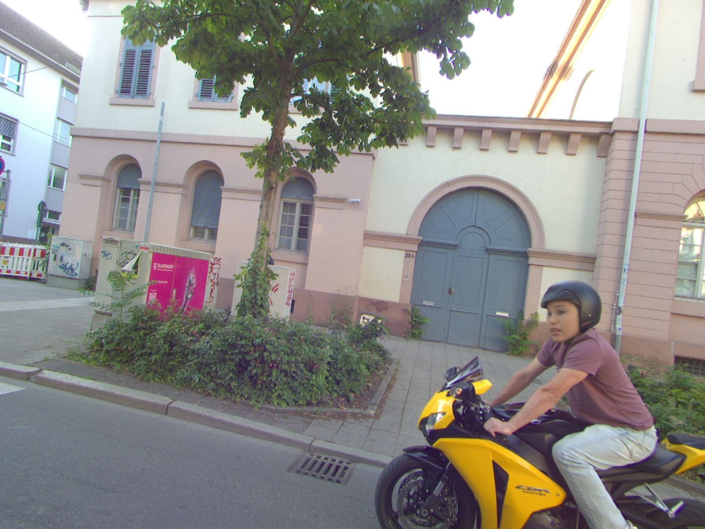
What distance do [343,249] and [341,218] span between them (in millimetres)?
766

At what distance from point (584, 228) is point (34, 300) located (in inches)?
499

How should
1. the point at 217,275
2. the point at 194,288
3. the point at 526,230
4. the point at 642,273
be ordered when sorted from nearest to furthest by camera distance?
1. the point at 194,288
2. the point at 217,275
3. the point at 642,273
4. the point at 526,230

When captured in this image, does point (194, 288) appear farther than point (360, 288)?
No

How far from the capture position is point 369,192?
11417mm

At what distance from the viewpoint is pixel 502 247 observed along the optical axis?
11.1 metres

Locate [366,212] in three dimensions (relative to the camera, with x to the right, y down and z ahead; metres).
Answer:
(0.36, -1.29, 11.38)

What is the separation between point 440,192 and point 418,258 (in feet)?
5.60

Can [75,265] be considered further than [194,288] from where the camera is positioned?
Yes

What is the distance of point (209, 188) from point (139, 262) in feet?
22.1

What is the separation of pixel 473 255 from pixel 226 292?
21.6 ft

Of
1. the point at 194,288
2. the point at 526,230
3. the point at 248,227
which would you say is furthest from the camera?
the point at 248,227

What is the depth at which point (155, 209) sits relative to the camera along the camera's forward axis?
40.2 ft

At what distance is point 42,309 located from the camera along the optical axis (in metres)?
8.50

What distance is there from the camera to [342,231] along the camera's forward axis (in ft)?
36.7

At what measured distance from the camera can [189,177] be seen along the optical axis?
12402 millimetres

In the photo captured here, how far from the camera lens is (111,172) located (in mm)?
12873

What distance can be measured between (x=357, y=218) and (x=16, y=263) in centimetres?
1107

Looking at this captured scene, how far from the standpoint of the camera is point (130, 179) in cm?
1295

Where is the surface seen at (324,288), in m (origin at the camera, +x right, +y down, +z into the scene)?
(-0.72, 0.61, 11.21)

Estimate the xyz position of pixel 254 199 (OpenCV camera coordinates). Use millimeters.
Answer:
(-2646, -1672, 11705)

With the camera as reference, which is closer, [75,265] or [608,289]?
[608,289]

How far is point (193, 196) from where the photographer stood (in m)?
12.5
